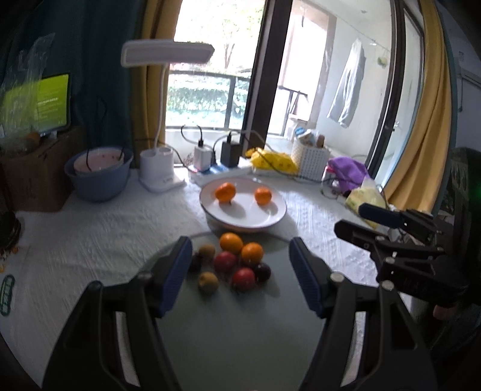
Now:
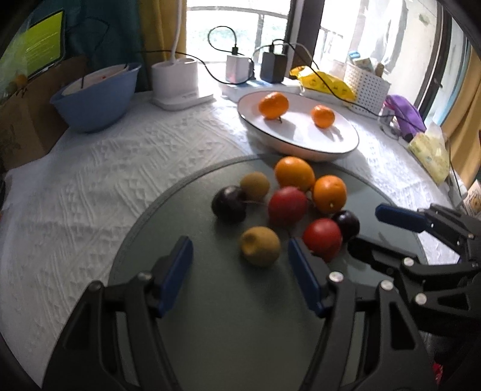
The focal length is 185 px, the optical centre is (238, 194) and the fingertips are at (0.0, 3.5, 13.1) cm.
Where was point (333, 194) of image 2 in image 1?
[252, 254]
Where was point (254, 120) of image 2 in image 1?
[211, 204]
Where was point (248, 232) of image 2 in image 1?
[201, 275]
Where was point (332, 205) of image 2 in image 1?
[250, 261]
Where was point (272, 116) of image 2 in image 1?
[224, 200]
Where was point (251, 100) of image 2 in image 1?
[210, 188]
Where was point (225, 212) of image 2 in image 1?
[190, 265]
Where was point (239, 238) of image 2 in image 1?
[197, 278]
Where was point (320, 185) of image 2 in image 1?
[245, 249]
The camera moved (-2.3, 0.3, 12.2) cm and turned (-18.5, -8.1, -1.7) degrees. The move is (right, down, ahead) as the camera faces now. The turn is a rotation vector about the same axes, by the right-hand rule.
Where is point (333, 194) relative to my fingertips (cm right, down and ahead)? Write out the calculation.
Same point in image 1: (252, 254)
Lens distortion: too large to triangulate
Estimated depth ≈ 13.3 cm
Right of the camera ≈ 7.5 cm
Down from the camera ≈ 0.0 cm
From the fingertips = (right, down, depth) − fingertips = (7.5, 0.0, 13.3) − (0.0, 3.5, 13.1) = (7.5, -3.5, 0.2) cm
Would closing now pinch that exact spot? no
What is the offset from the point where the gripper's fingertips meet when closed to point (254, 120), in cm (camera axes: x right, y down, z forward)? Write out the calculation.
Same point in image 1: (211, 204)
Lens distortion: too large to triangulate
Estimated depth ≈ 23.9 cm
Right of the camera ≈ 2.2 cm
Down from the camera ≈ -10.1 cm
From the fingertips = (right, down, depth) − fingertips = (2.2, -10.1, 23.9) − (0.0, 3.5, 13.1) = (2.2, -13.6, 10.8) cm
Would closing now pinch that exact spot? no
